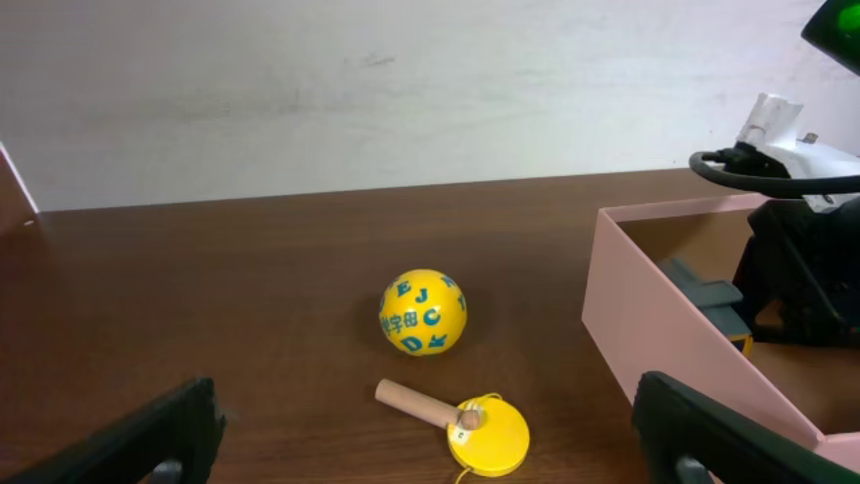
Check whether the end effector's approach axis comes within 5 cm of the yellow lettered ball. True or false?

false

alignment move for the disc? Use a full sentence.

The horizontal and vertical correction to target the disc is 3.4 cm right and 14.9 cm down.

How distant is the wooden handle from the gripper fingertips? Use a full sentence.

The Euclidean distance from the gripper fingertips to the wooden handle is 20.4 cm.

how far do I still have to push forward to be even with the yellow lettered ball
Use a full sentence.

In the gripper's forward direction, the gap from the tips to the yellow lettered ball measures 19.6 cm.

